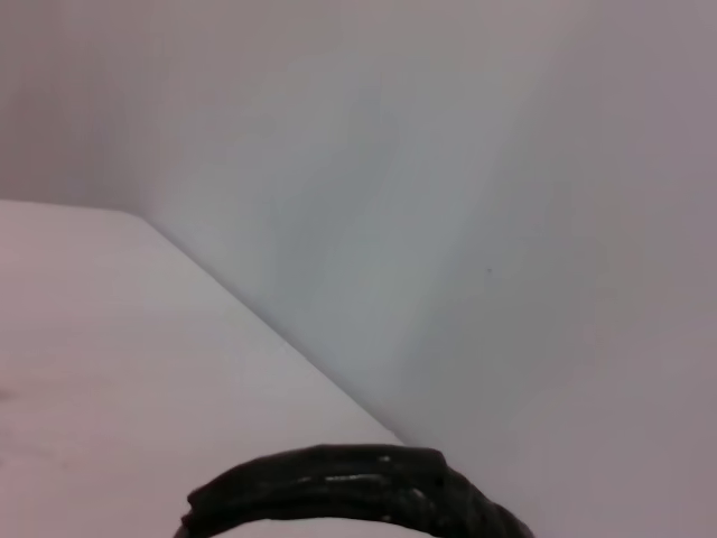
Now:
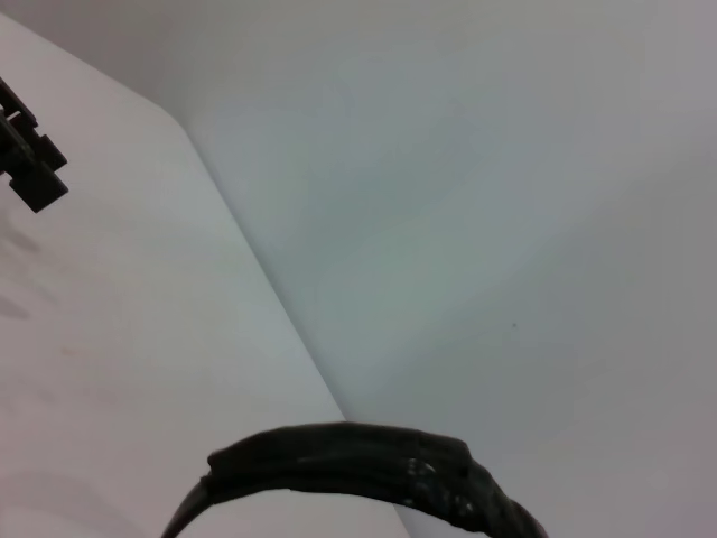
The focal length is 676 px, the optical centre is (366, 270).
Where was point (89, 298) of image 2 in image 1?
[82, 410]
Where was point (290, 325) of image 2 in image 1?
[299, 355]
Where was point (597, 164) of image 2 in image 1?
[495, 86]
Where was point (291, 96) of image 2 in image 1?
[219, 149]
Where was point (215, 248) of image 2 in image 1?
[203, 315]
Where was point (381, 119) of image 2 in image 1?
[300, 134]
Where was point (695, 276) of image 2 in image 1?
[622, 149]
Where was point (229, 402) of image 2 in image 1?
[249, 450]
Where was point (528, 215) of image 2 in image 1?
[457, 162]
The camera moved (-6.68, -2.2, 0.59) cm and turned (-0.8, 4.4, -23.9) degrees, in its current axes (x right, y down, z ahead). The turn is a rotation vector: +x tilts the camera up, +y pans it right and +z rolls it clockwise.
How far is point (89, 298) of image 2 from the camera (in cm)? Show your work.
In image 1: (82, 410)
Lens distortion: small
With the camera's turn undone = (82, 410) rotated by (0.8, -4.4, 23.9) degrees = (-12, 263)
Disparity in x = -12 - 89 = -101 px
Pixels from centre = -12 - 366 = -378 px
Depth = (focal length · move right - pixels from centre · move ahead) / disparity = (676 · (-6.68) - (-378) · 0.59) / (-101) = (-4515.68 - (-223.02)) / (-101) = -4292.66 / (-101) = 42.5 cm
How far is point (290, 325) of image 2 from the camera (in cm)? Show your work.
In image 1: (299, 355)
Lens distortion: small
With the camera's turn undone = (299, 355) rotated by (0.8, -4.4, 23.9) degrees = (220, 301)
Disparity in x = 220 - 290 = -70 px
Pixels from centre = 220 - 366 = -146 px
Depth = (focal length · move right - pixels from centre · move ahead) / disparity = (676 · (-6.68) - (-146) · 0.59) / (-70) = (-4515.68 - (-86.14)) / (-70) = -4429.54 / (-70) = 63.3 cm
